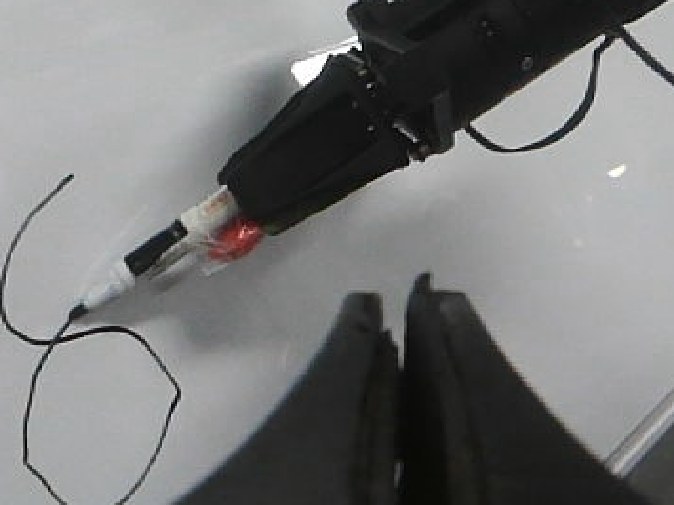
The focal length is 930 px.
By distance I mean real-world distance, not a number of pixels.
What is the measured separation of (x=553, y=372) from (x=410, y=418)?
47.6 centimetres

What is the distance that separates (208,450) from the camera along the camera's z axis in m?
0.44

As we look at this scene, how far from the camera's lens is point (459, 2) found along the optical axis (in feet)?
1.23

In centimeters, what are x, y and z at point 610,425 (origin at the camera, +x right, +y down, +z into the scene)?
(17.3, 10.9, 59.8)

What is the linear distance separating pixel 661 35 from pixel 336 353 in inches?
25.62

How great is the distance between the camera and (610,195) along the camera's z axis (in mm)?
624

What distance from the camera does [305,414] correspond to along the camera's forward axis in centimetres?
9.5

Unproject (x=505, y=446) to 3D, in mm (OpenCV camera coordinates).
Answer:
(15, 17, 86)

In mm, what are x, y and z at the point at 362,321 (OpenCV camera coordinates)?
(3, 8, 116)

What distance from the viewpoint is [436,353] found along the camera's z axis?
108mm

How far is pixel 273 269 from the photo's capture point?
46.5 centimetres

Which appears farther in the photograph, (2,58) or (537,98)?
(537,98)

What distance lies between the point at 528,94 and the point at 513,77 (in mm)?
212

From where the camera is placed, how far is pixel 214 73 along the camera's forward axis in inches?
17.91

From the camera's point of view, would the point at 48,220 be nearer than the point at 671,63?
Yes

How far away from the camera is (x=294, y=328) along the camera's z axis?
0.47 metres

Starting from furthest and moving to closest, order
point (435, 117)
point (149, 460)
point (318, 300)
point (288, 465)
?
point (318, 300) > point (149, 460) > point (435, 117) > point (288, 465)

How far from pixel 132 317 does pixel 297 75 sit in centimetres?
15.1

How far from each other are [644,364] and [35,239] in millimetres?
408

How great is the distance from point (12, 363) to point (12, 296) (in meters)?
0.03

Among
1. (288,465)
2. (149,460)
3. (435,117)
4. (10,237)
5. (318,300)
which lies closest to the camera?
(288,465)

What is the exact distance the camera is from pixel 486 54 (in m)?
0.38
